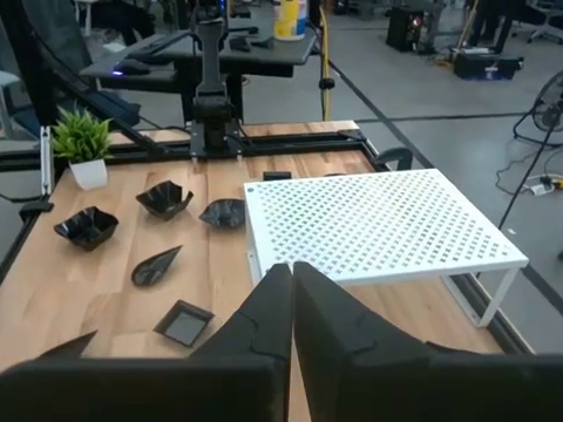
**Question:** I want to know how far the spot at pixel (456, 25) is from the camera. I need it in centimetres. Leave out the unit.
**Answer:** 492.8

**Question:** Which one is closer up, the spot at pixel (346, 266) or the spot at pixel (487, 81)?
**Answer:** spot at pixel (346, 266)

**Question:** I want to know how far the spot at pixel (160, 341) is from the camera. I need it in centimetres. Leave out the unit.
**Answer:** 50.1

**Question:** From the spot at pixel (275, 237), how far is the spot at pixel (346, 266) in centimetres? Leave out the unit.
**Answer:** 9.5

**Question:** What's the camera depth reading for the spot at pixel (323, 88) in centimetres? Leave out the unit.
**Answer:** 145.9

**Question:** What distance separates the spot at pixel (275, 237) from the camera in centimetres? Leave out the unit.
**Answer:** 47.9

